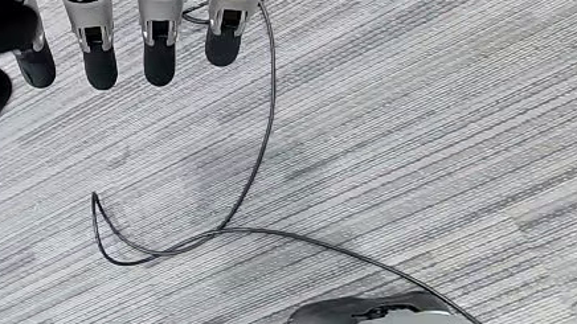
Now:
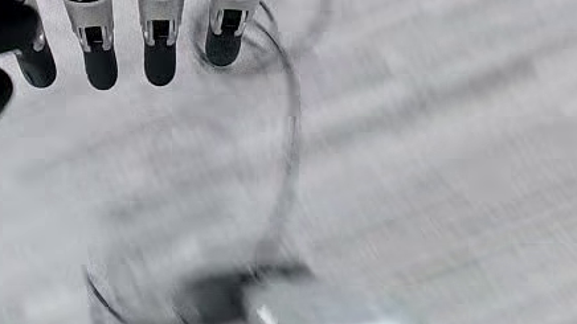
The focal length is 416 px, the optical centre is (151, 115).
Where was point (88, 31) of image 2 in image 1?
on the gripper
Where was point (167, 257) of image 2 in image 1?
[159, 189]
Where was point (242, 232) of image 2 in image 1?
[223, 158]
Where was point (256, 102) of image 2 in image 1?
hidden
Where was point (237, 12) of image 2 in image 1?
on the gripper
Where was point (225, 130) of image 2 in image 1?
[201, 68]
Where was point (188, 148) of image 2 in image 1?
[169, 90]
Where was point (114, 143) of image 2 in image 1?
[104, 95]
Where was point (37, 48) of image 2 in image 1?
on the gripper
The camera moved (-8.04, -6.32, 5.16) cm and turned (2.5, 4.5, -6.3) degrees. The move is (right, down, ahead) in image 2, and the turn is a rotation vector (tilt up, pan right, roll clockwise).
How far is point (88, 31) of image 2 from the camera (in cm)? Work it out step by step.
Same point in image 1: it moves with the camera, so can't triangulate
Estimated depth ~ 16.9 cm
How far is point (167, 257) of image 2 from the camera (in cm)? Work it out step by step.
Same point in image 1: (159, 189)
Lens distortion: small
Corrected for the turn = (159, 189) rotated by (-2.5, -4.5, 6.3) degrees = (117, 207)
Shift in x = 117 - 167 = -50 px
Pixels from centre = 117 - 151 = -34 px
Depth = (focal length * move right - pixels from centre * move ahead) / shift = (416 * (-8.04) - (-34) * 5.16) / (-50) = (-3344.64 - (-175.44)) / (-50) = -3169.2 / (-50) = 63.4 cm
